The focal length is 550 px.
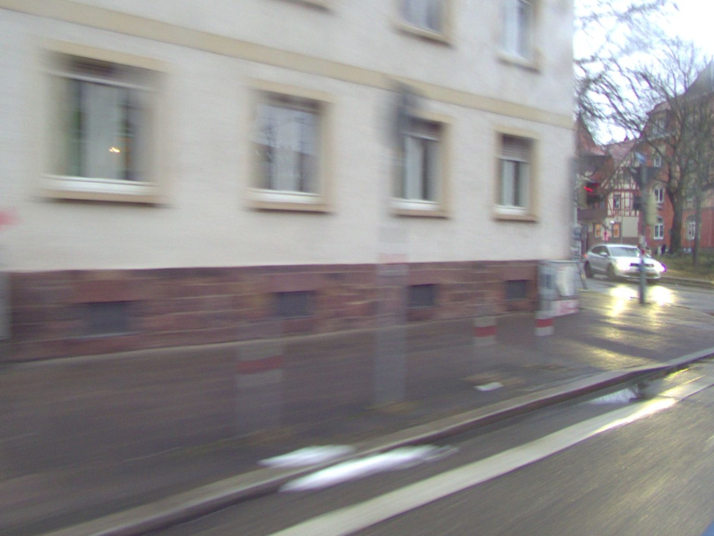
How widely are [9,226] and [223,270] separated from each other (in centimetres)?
264

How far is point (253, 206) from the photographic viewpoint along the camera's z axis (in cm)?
763

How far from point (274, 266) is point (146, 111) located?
266 cm

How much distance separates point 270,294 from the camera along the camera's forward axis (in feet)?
25.6

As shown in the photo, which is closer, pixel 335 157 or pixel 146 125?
pixel 146 125

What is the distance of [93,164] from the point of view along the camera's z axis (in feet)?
21.7

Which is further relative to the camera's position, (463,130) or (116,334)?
(463,130)

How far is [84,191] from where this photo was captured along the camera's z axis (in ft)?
20.1

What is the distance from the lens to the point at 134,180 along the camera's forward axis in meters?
6.75

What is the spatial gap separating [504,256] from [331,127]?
184 inches

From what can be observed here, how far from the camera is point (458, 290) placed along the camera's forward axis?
1031 centimetres

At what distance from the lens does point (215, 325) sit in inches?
287

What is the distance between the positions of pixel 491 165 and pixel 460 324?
3.18 meters

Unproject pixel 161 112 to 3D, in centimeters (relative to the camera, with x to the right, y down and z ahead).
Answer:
(-249, -191, 671)

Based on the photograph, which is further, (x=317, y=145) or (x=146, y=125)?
(x=317, y=145)

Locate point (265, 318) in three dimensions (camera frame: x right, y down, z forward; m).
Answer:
(-1.32, 0.68, 7.75)

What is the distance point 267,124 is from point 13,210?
385cm

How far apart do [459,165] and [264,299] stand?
4.67 meters

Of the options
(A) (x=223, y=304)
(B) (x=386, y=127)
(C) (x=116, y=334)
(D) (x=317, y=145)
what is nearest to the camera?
(C) (x=116, y=334)

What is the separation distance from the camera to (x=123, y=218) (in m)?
6.50

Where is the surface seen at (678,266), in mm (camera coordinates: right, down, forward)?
(15470, -135, 28670)

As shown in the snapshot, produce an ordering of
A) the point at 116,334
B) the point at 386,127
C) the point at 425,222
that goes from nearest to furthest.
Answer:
the point at 116,334 < the point at 386,127 < the point at 425,222

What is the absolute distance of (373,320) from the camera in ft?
29.7
